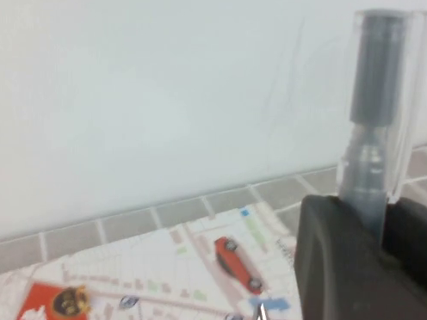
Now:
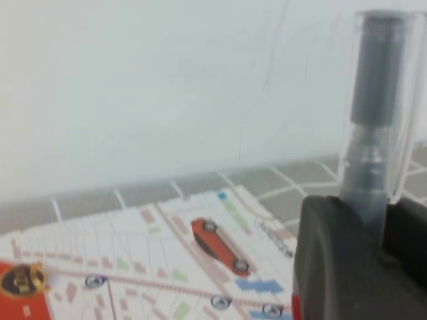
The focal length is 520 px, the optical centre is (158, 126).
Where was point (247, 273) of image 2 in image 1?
[259, 292]
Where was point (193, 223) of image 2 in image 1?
[216, 242]
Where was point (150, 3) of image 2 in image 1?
[164, 55]
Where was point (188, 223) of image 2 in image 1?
[211, 242]
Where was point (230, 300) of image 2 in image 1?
[241, 318]
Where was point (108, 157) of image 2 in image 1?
[142, 183]
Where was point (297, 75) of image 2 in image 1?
[313, 96]
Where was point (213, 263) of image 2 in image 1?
[230, 282]
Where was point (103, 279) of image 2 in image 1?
[135, 300]
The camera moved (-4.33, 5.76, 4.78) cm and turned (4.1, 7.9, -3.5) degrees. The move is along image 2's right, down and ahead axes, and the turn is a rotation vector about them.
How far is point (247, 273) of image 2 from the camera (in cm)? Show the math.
Same point in image 1: (259, 292)
Lens distortion: small
Without the rotation = (259, 292) rotated by (-4.1, -7.9, 3.5) degrees = (176, 335)
Disparity in x = 176 − 247 = -71 px
Pixels from centre = 176 − 158 = 18 px
Depth = (focal length × move right − pixels from centre × move ahead) / disparity = (520 × (-4.33) − 18 × 4.78) / (-71) = (-2251.6 − 86.04) / (-71) = -2337.64 / (-71) = 32.9 cm
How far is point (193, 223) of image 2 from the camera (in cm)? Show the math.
Same point in image 1: (216, 242)
Lens distortion: small
Without the rotation = (216, 242) rotated by (-4.1, -7.9, 3.5) degrees = (136, 282)
Disparity in y = 282 − 223 = 59 px
Pixels from centre = 282 − 126 = 156 px
Depth = (focal length × move down − pixels from centre × move ahead) / disparity = (520 × 5.76 − 156 × 4.78) / 59 = (2995.2 − 745.68) / 59 = 2249.52 / 59 = 38.1 cm
